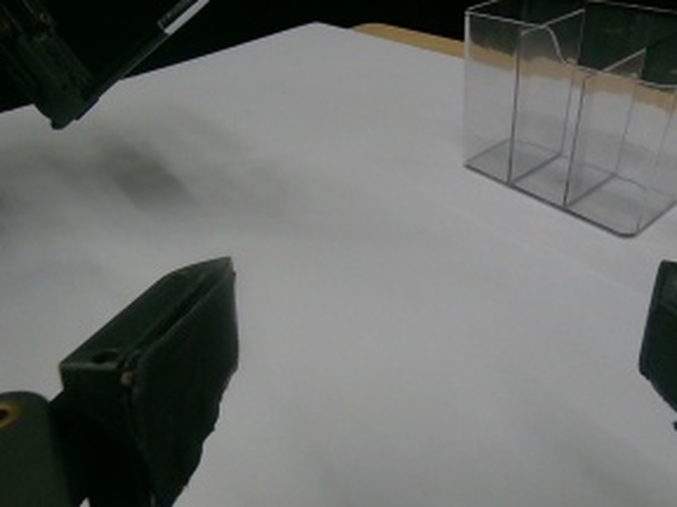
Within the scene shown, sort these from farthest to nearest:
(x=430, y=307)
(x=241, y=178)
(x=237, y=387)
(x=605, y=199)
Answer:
1. (x=241, y=178)
2. (x=605, y=199)
3. (x=430, y=307)
4. (x=237, y=387)

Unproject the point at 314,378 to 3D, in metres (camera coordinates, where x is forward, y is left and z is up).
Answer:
(0.225, 0.010, -0.055)

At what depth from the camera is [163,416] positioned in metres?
0.071

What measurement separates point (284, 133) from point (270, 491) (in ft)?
0.998

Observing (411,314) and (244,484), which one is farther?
(411,314)

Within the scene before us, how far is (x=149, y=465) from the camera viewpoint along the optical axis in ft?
0.224

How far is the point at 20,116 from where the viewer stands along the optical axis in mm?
525

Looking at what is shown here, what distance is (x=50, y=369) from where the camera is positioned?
0.252 m

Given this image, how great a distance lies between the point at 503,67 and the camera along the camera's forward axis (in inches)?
11.19

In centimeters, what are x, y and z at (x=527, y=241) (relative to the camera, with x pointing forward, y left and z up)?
(27.9, -10.6, 0.7)

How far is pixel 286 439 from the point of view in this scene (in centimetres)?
20.3

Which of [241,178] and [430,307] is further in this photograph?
[241,178]

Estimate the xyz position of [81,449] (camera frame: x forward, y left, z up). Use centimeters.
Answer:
(6.9, 3.3, -2.5)

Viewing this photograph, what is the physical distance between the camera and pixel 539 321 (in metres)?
0.232

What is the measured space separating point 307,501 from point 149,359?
138mm

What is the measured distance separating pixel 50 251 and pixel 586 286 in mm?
312

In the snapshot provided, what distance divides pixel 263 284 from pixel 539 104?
0.180 m

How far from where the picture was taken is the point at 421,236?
29.4cm

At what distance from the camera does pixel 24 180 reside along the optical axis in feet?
1.358

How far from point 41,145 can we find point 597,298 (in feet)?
1.495

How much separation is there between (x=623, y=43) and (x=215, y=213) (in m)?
0.266

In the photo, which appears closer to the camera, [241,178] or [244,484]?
[244,484]

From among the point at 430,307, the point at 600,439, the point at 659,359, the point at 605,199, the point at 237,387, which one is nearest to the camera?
the point at 659,359
